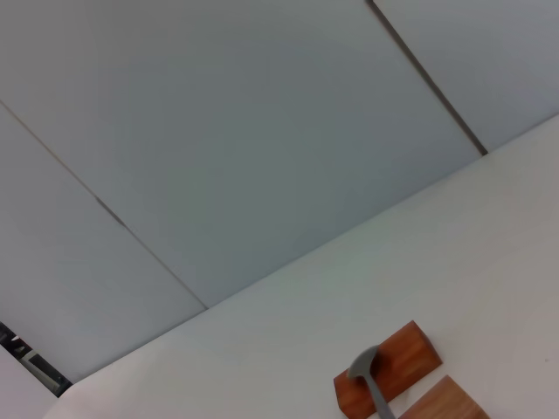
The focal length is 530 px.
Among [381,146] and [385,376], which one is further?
[381,146]

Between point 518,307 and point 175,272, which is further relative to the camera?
point 175,272

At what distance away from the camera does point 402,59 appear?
46.0 centimetres

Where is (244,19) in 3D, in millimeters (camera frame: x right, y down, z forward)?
(-37, -174, 483)

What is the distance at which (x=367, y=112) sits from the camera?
49.2 centimetres

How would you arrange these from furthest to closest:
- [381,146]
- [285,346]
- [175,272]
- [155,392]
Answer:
[175,272] → [155,392] → [381,146] → [285,346]

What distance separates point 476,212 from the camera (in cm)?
40.3

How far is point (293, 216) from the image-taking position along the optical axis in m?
0.575

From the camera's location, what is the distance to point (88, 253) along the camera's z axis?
718mm

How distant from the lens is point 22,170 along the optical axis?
0.672m

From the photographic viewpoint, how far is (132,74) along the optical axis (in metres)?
0.547

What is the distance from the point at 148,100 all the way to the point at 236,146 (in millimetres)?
104

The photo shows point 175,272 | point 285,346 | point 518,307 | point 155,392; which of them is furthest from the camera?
point 175,272

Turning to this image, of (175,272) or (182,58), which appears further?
(175,272)

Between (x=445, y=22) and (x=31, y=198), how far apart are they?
0.547 metres

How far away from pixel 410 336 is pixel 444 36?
267 millimetres

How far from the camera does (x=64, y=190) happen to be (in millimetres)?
667

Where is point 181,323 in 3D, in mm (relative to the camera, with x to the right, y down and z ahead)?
(-144, 156, 734)

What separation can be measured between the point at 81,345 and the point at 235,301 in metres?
0.345

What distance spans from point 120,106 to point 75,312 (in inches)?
14.81

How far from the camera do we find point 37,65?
0.578 metres

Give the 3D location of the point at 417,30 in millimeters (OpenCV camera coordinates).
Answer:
(111, -152, 448)

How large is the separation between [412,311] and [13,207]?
22.94 inches
